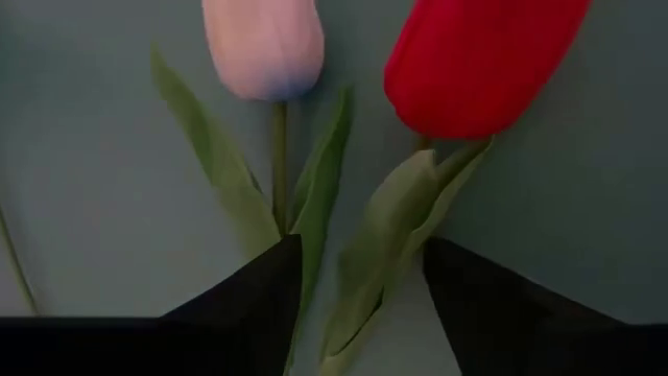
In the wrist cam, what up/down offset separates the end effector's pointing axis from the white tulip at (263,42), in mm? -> 61 millimetres up.
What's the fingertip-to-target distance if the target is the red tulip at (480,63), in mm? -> 63 millimetres.
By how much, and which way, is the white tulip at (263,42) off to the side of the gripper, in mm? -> 29 millimetres left.
